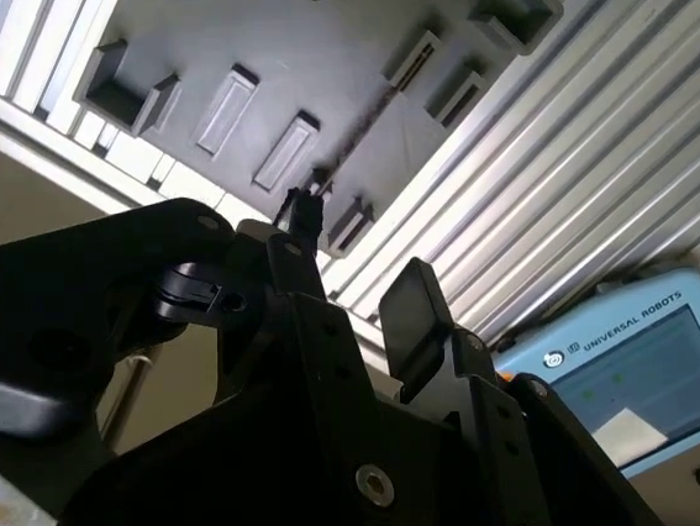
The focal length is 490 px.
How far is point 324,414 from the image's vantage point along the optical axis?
0.229 ft

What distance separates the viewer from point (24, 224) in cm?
34.9

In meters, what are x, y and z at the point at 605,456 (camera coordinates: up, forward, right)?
(-0.039, 0.097, 0.051)

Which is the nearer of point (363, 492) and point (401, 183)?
point (363, 492)

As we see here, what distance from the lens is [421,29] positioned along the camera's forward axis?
29.2cm

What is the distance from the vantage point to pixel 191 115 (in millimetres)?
308

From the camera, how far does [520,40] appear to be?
27.2 centimetres

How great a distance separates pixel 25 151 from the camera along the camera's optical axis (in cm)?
32.0

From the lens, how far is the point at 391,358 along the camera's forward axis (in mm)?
137

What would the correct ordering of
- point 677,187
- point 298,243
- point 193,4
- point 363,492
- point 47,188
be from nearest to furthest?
point 363,492 → point 298,243 → point 193,4 → point 47,188 → point 677,187

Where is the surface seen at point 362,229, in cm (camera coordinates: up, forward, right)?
(2.3, 33.6, 0.8)

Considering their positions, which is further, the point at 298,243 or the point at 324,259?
the point at 324,259

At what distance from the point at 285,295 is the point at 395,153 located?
9.92 inches

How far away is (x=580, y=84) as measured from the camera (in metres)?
0.320

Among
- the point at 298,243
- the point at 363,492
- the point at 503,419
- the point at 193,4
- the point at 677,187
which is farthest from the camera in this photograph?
the point at 677,187

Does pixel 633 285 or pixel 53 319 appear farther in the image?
pixel 633 285

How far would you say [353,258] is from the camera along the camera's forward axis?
37.7 centimetres

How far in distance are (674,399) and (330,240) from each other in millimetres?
340

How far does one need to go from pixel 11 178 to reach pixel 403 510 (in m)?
0.372

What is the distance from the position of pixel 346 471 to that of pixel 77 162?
336mm

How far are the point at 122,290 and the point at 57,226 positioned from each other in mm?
323

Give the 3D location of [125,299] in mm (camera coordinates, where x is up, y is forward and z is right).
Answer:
(-6, 84, -39)

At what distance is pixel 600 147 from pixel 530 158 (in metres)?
0.049
